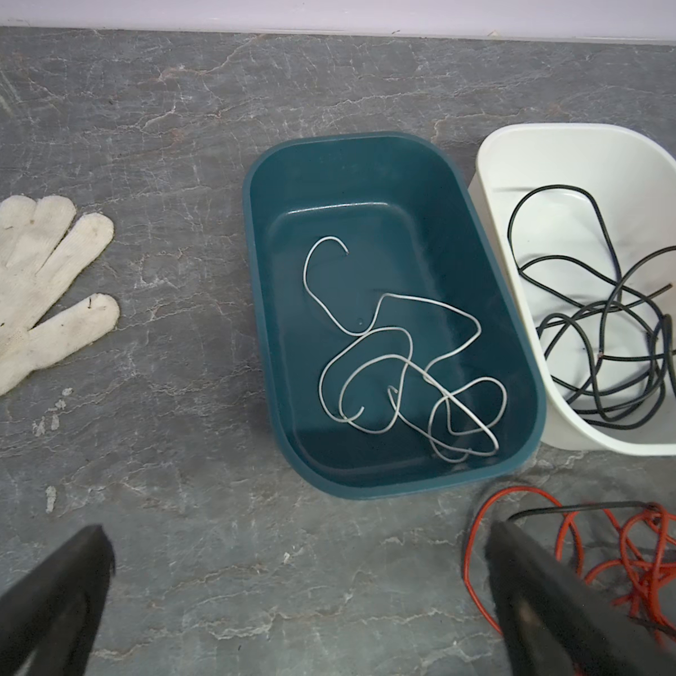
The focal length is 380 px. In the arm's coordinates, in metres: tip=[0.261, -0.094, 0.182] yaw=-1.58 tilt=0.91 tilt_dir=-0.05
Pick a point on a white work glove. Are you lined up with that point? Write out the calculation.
White work glove: at (0, 316)
Going straight down, the gripper lands at: (273, 537)
Gap right in the image ~ -0.212 m
Gap up in the image ~ 0.144 m
Image right, in the arm's axes = (cos(yaw), sin(yaw)) = (cos(-1.58), sin(-1.58)) = (-0.009, -1.000)
Image up, in the arm's axes = (-sin(yaw), cos(yaw)) = (1.000, -0.009)
Move = gap right * image right + gap up * image up = -0.212 * (-0.009, -1.000) + 0.144 * (1.000, -0.009) = (0.146, 0.211) m
New position = tip + move = (0.261, -0.094) + (0.146, 0.211) = (0.407, 0.117) m
Length of the move = sqrt(0.146**2 + 0.211**2) = 0.257 m
Lined up (within 0.02 m)? 0.257 >= 0.02, so no
